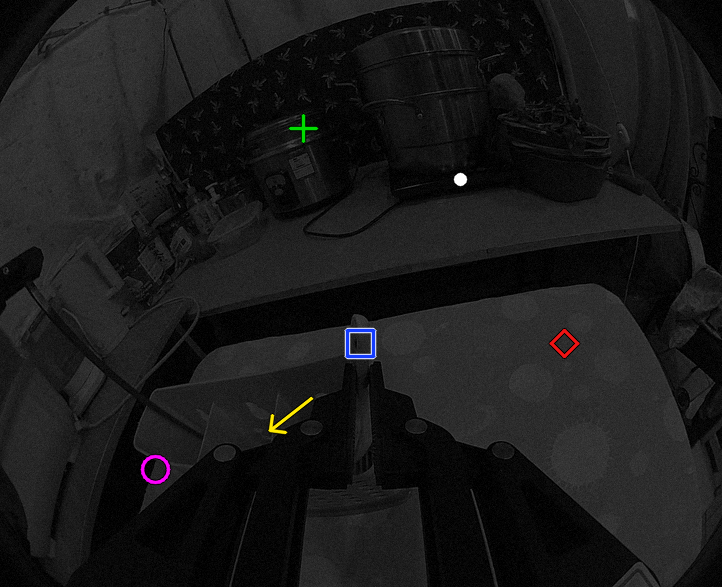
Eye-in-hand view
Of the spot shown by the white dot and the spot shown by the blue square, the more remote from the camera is the spot shown by the white dot.
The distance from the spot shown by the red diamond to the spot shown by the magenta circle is 57.5 cm.
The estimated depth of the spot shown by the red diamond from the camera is 25.0 cm.
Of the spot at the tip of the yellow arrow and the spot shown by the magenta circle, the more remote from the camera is the spot shown by the magenta circle.
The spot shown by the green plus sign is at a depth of 56.1 cm.
